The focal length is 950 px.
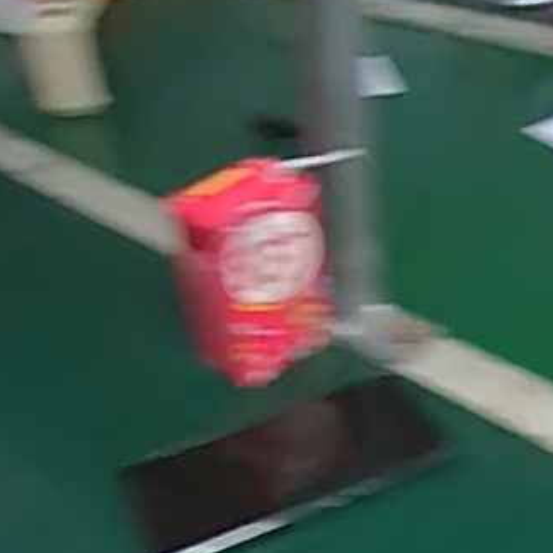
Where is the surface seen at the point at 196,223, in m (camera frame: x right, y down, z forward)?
(-0.041, -0.027, 0.496)

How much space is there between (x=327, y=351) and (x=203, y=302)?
0.270 feet

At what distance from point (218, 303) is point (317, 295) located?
5.9cm

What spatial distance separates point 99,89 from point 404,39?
17.05 inches

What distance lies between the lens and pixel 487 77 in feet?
2.83

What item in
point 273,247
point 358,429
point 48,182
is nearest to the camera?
point 273,247

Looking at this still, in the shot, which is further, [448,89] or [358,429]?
[448,89]

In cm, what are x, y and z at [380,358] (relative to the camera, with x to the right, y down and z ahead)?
(5.9, 4.7, 53.7)

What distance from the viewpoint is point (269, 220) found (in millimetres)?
494

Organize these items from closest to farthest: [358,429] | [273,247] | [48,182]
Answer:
[273,247] → [358,429] → [48,182]

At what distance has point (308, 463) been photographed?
0.58 meters

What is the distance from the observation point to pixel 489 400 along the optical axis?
491 millimetres

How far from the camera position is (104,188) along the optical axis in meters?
0.82

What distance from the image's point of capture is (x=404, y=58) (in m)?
0.88

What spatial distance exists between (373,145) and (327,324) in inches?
13.48

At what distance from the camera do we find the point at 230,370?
0.53m

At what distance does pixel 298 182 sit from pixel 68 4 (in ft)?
1.72

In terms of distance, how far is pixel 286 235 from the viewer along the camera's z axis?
1.644 ft

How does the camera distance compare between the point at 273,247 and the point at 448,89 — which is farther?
the point at 448,89

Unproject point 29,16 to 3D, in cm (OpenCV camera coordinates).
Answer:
(-23.4, -24.6, 94.2)

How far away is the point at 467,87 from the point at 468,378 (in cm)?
41.8

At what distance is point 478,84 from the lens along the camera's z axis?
863 millimetres
